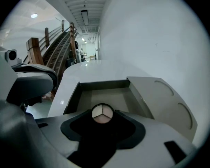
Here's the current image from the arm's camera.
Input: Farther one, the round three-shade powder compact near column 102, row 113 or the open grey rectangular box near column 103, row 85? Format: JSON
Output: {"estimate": "open grey rectangular box"}
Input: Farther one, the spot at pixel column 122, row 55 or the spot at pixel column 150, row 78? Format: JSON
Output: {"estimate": "spot at pixel column 122, row 55"}
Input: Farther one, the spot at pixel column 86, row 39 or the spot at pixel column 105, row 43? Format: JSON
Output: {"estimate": "spot at pixel column 86, row 39"}
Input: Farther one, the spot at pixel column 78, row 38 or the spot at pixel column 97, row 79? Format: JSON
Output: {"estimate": "spot at pixel column 78, row 38"}
